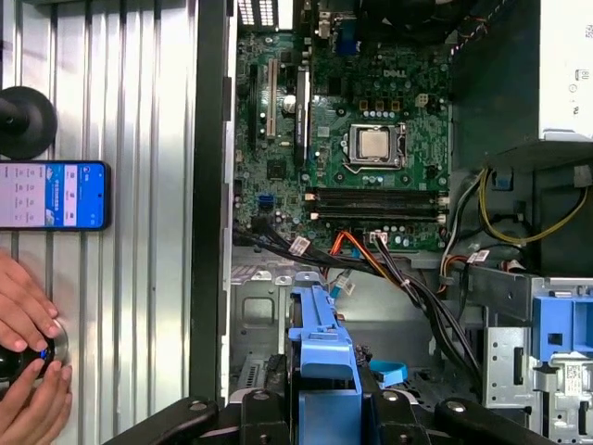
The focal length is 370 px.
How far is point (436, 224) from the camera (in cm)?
41.9
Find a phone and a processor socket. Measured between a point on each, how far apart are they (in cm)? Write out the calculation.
Phone: at (46, 195), depth: about 40.8 cm
Processor socket: at (375, 146), depth: about 41.1 cm
Offset in the image plane: about 37.4 cm
Depth offset = 41.1 - 40.8 = 0.3 cm
Distance = sqrt(offset in the image plane^2 + depth offset^2) = sqrt(37.4^2 + 0.3^2) = 37.4 cm
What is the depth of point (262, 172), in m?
0.411
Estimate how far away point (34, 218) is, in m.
0.408
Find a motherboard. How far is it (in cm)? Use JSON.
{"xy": [343, 132], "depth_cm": 41.5}
